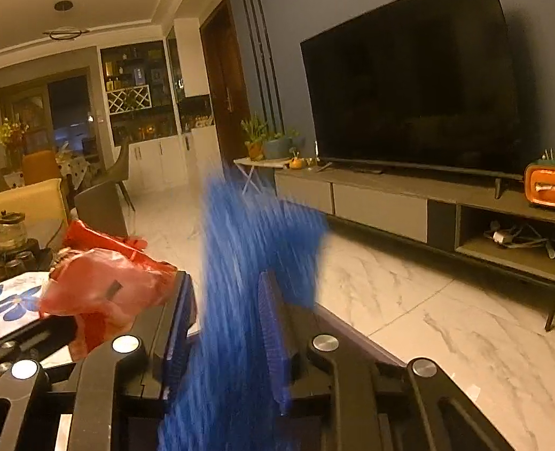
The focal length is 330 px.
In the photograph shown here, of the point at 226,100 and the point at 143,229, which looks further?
the point at 226,100

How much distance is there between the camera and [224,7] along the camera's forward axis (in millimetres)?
3196

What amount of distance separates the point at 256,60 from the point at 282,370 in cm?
324.5

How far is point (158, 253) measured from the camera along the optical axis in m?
2.233

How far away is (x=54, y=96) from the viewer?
3804mm

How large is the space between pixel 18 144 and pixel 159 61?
2.531m

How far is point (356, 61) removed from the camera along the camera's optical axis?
163.8cm

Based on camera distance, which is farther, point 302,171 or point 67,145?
point 67,145

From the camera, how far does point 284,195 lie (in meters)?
2.249

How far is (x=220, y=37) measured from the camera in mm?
3549

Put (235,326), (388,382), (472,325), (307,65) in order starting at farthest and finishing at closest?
(307,65)
(472,325)
(235,326)
(388,382)

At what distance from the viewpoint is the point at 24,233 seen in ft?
3.128

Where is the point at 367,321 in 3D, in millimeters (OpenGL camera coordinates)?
(343, -357, -1173)

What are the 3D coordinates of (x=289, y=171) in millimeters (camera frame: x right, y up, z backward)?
(87, 365, -2246)

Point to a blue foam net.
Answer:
[240, 334]

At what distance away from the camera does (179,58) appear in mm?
3955

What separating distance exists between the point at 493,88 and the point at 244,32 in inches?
104.43

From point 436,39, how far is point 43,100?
16.360 ft
